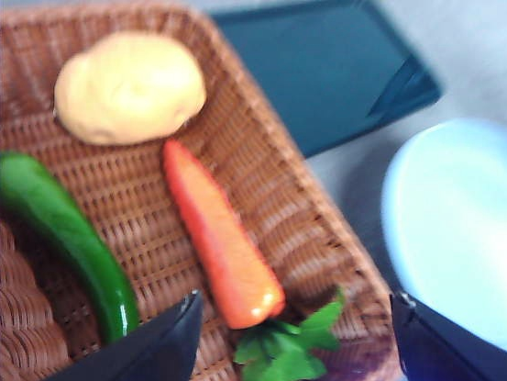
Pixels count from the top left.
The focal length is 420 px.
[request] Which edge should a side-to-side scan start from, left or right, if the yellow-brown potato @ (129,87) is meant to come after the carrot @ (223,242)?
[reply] right
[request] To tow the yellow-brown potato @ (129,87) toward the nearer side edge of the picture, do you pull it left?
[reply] yes
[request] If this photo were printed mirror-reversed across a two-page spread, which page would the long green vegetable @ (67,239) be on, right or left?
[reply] right
